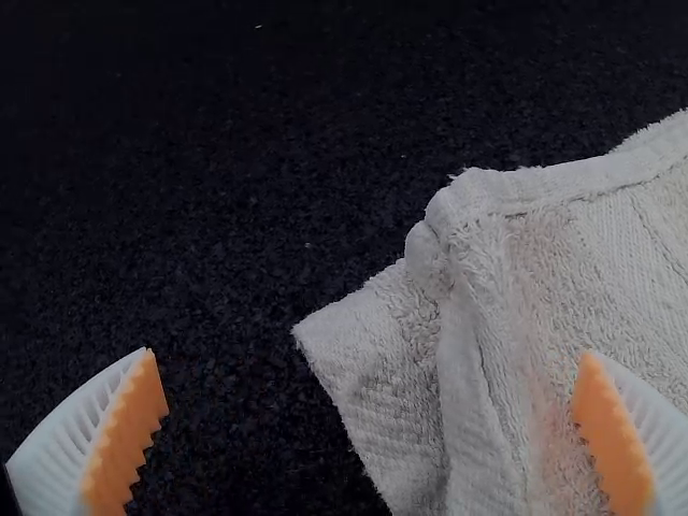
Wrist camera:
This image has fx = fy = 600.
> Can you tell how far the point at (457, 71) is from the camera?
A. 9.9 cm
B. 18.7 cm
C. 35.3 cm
B. 18.7 cm
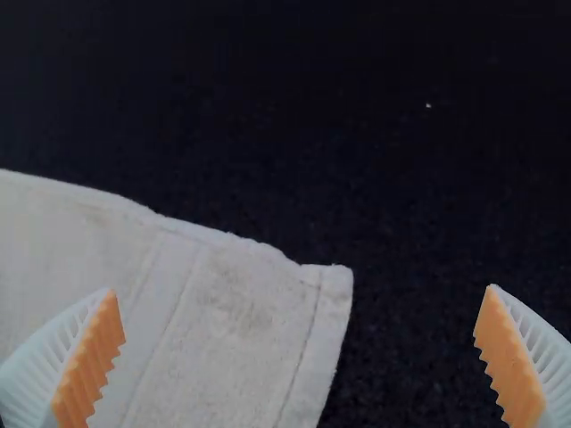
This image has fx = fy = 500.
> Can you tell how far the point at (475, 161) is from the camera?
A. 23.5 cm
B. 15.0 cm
A. 23.5 cm
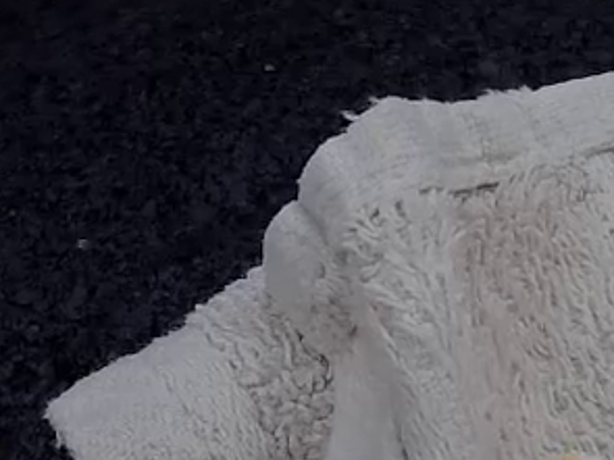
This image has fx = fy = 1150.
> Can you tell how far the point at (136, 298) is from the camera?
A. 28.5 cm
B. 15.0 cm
B. 15.0 cm
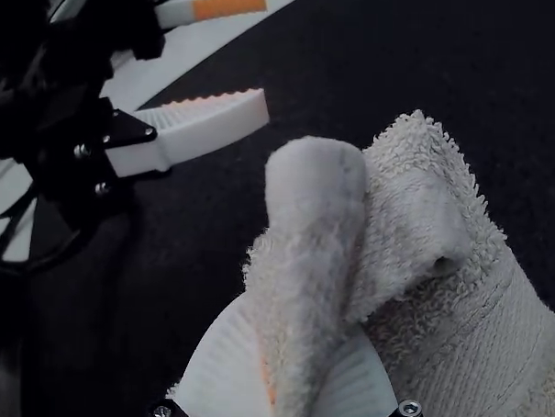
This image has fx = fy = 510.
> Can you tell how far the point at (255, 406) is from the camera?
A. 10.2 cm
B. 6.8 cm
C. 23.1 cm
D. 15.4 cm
A. 10.2 cm
